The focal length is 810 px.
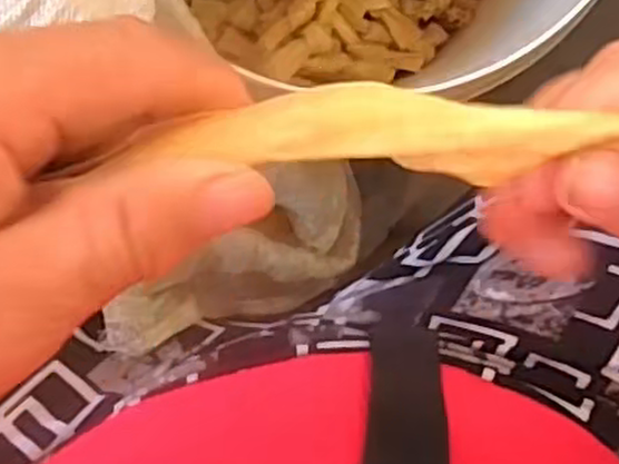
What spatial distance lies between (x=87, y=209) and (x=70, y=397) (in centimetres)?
27.4

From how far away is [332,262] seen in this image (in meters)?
0.460

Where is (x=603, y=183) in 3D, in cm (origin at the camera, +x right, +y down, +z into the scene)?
(6.4, -1.1, 17.8)

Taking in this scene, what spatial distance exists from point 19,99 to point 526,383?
0.297 metres

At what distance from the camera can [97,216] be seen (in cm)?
14.5

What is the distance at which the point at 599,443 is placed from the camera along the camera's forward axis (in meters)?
0.372

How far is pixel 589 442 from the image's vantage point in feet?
1.211

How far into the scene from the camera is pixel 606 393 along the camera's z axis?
1.253 feet

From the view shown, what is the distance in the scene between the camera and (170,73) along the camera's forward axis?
0.162m

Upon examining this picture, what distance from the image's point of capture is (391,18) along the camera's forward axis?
53.1 cm

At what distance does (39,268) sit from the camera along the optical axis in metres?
0.140

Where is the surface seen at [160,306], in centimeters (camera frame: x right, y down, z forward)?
(-8.0, 3.8, 43.4)

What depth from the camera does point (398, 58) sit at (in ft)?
1.751

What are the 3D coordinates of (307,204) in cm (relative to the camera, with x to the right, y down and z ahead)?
(-0.1, -1.6, 42.3)
